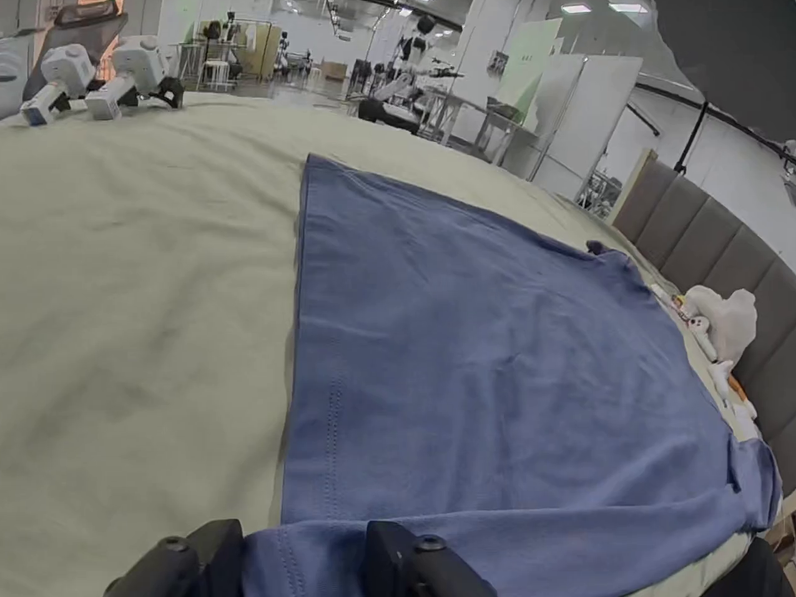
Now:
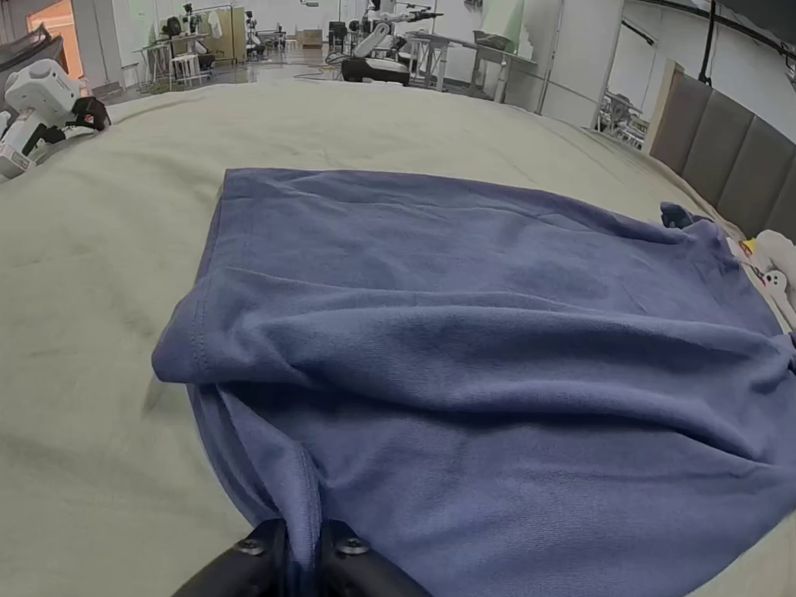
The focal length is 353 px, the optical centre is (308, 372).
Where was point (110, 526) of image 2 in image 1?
[272, 255]
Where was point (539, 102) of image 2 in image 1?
[533, 172]
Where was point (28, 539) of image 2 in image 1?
[218, 255]
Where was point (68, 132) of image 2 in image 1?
[144, 101]
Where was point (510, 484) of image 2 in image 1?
[446, 285]
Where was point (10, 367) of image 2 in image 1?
[184, 202]
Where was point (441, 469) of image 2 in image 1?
[415, 273]
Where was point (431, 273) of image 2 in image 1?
[414, 222]
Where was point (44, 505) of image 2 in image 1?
[228, 246]
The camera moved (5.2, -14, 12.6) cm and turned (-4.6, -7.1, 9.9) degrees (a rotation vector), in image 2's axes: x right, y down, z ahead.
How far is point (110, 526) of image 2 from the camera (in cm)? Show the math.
Same point in image 1: (272, 255)
Lens distortion: too large to triangulate
Depth by eye ~ 9.4 cm
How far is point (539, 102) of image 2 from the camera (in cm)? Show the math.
Same point in image 1: (533, 172)
Lens distortion: too large to triangulate
Depth by eye ~ 212.7 cm
